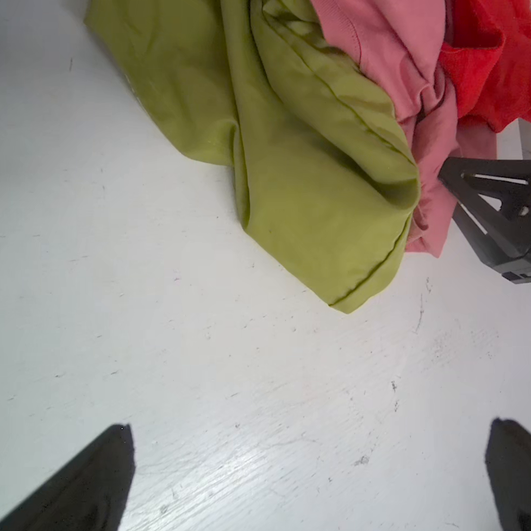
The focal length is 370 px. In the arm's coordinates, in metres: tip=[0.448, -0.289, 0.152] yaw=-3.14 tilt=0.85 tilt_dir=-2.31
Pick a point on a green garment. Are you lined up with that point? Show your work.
Green garment: at (202, 17)
Going straight down, the gripper lands at: (154, 359)
Offset right in the picture ≈ 0.013 m
Offset up in the picture ≈ 0.188 m
Picture right, in the arm's axes = (cos(yaw), sin(yaw)) = (cos(-3.14), sin(-3.14)) = (-1.000, -0.002)
Picture up, in the arm's axes = (-sin(yaw), cos(yaw)) = (0.002, -1.000)
Move = offset right × picture right + offset up × picture up = 0.013 × (-1.000, -0.002) + 0.188 × (0.002, -1.000) = (-0.013, -0.188) m
New position = tip + move = (0.448, -0.289) + (-0.013, -0.188) = (0.435, -0.477) m
Distance to move = √((-0.013)² + (-0.188)²) = 0.188 m
Lined up (within 0.02 m)? 0.188 ≥ 0.02, so no
